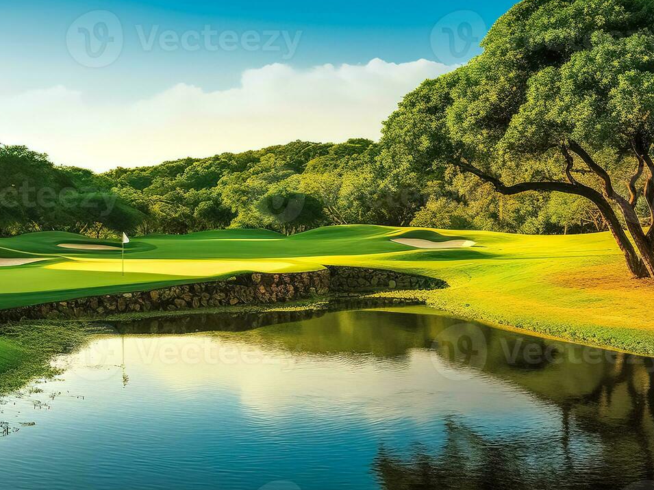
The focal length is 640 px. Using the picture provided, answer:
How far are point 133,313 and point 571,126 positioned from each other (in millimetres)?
17817

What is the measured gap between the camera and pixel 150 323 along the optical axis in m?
24.4

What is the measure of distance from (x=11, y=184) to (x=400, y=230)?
127ft

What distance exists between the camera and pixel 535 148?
79.9 feet

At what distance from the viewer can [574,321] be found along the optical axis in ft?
75.1

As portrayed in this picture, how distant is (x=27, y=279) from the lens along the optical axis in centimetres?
2838

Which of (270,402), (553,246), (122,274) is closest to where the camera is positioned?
(270,402)

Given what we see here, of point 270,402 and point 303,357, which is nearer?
point 270,402

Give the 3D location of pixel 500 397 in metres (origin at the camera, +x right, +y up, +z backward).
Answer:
(3.70, -3.31, -14.77)

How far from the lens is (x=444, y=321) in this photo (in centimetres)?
2501

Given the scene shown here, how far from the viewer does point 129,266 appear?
3720 centimetres

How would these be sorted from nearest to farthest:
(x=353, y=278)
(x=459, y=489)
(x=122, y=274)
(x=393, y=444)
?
(x=459, y=489), (x=393, y=444), (x=122, y=274), (x=353, y=278)

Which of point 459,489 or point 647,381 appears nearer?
point 459,489

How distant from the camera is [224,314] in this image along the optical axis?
27.3 metres

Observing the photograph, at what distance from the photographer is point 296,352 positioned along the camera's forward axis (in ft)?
63.6

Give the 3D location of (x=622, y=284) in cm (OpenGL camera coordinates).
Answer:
(1135, -149, -2699)

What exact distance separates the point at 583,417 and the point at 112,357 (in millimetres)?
11881

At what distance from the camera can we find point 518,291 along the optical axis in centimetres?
2944

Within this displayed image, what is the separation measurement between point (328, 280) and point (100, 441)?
26654 mm

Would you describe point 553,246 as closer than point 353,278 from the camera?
No

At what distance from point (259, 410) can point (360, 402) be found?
7.39 ft

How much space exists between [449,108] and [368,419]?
15598 mm

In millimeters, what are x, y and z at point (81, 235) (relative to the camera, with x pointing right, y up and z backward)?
(-25247, 907, -63090)
